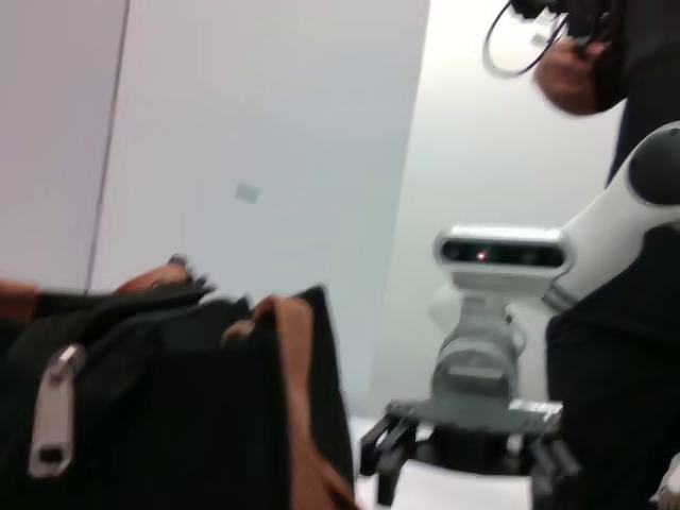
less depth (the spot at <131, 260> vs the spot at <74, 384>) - the spot at <74, 384>
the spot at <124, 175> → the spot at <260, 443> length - 30 inches
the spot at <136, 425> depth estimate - 8 inches
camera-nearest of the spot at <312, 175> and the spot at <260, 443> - the spot at <260, 443>
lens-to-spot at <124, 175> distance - 35 inches
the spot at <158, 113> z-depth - 35 inches
